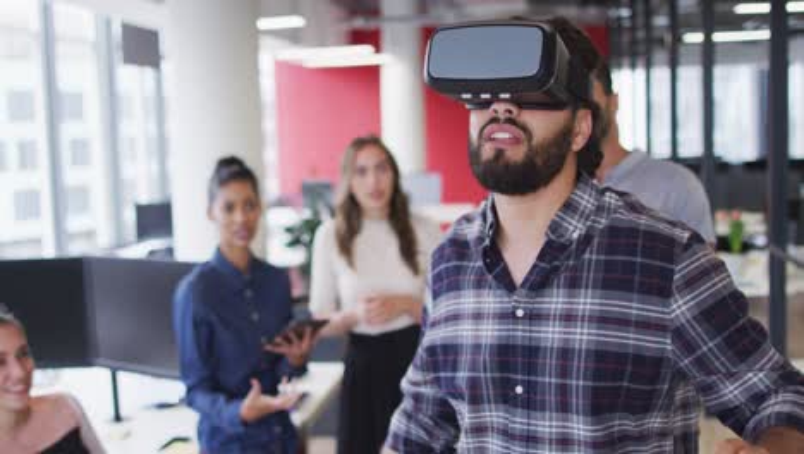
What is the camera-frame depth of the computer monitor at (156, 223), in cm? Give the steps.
Opposite edges: (153, 202), (153, 238)
Real span across the view ~ 25.6 cm
Apparent span = 238 - 202 = 36 px
Focal length ~ 890 px
Depth = focal length * real span / apparent span = 890 * 25.6 / 36 = 632.9 cm
